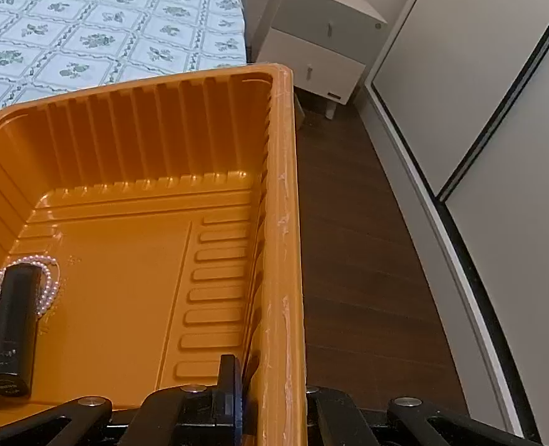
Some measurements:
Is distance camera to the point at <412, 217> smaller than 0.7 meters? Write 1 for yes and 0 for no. 0
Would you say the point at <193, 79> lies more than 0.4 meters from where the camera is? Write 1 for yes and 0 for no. 0
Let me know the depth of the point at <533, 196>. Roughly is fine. 1.05 meters
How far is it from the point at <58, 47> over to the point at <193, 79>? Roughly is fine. 0.31 meters
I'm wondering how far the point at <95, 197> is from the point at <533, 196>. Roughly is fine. 1.08 meters
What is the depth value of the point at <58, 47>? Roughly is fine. 0.48 meters
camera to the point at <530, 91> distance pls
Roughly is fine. 1.11 meters
